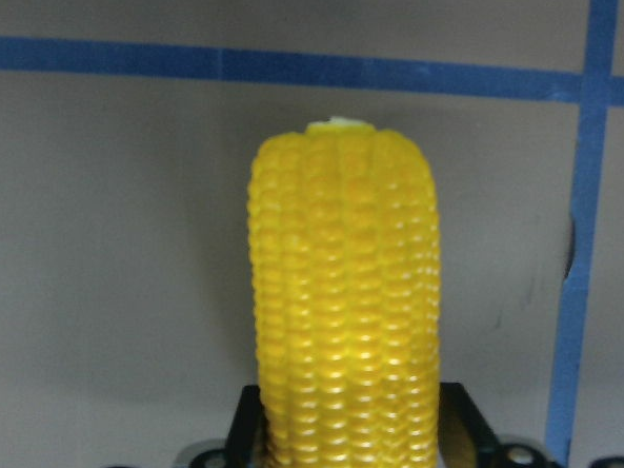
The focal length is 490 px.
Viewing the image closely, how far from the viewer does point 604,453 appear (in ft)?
0.569

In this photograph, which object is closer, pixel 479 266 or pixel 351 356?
pixel 351 356

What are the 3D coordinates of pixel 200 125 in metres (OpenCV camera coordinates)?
(-0.034, -0.033, 0.150)

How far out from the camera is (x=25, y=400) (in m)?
0.156

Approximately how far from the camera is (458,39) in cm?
15.3

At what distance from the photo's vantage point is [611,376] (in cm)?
17.0

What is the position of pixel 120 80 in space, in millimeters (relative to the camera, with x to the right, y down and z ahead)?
(-58, -46, 147)

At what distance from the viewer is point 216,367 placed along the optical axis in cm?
15.9

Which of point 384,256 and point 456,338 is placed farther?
point 456,338

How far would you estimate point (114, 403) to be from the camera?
0.519 feet

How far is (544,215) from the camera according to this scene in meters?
0.161

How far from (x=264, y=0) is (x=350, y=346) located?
105 millimetres

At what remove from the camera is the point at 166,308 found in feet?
0.511

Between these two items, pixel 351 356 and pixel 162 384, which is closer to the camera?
pixel 351 356

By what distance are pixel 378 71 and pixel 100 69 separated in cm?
8.4

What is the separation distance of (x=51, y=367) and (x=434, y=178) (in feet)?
0.448

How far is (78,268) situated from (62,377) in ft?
0.119

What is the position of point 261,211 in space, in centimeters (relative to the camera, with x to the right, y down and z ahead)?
(-1.2, -0.6, 11.9)

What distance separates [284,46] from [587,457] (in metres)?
0.176

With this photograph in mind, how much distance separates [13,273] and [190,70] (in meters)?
0.083

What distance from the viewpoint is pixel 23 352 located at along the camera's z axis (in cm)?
15.4
